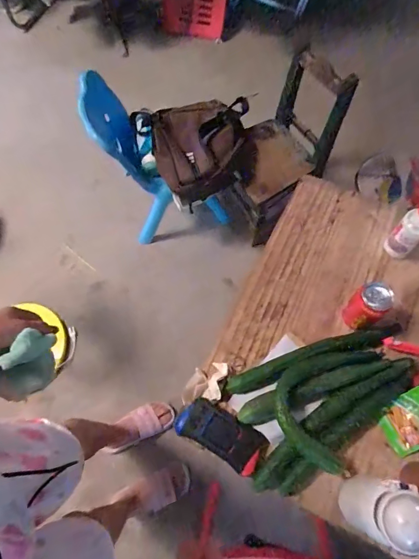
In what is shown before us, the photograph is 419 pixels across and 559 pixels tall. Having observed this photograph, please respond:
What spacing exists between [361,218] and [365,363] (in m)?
0.349

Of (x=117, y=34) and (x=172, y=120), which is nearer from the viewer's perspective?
(x=172, y=120)

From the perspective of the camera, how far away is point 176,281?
4.874 ft

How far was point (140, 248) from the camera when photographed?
1.478 meters

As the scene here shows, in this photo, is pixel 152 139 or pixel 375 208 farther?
pixel 152 139

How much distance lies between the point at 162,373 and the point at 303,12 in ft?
6.625

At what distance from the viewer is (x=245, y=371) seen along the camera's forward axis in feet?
2.350

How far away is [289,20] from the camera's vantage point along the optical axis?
2.056 meters

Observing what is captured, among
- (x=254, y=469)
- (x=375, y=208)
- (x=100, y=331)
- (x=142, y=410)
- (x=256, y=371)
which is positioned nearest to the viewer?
(x=254, y=469)

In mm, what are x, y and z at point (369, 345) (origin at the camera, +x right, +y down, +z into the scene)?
(306, 128, 706)

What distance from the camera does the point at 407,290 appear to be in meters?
0.761

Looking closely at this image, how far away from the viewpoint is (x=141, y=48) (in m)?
2.104

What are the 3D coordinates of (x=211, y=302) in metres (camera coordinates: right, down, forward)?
(0.007, 0.094, 1.488)

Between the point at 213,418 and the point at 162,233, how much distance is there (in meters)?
0.944

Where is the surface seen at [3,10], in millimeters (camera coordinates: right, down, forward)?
(-1175, -1526, 2165)

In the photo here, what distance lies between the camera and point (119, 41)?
2107mm

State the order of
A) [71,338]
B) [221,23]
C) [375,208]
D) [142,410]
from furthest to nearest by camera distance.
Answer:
[221,23] → [71,338] → [142,410] → [375,208]

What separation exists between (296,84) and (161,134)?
0.450m

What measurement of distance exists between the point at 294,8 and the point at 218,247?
4.851 ft

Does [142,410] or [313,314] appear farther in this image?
[142,410]

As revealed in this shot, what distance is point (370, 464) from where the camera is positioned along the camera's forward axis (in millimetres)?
657

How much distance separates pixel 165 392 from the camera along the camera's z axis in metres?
1.415

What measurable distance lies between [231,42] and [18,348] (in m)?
2.129
